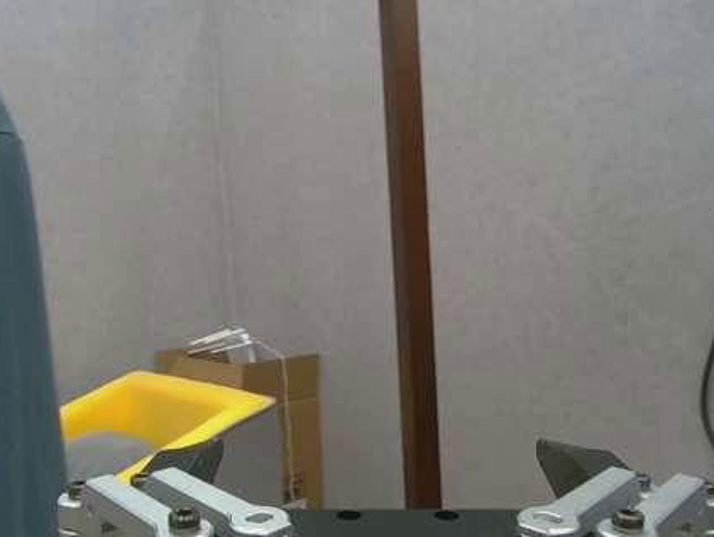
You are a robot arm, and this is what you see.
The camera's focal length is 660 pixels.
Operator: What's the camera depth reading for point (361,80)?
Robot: 1.97 m.
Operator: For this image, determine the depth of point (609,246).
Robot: 1.44 m.
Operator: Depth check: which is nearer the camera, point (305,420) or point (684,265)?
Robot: Point (684,265).
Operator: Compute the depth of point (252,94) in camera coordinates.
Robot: 2.40 m.
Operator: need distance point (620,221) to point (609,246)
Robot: 0.06 m.
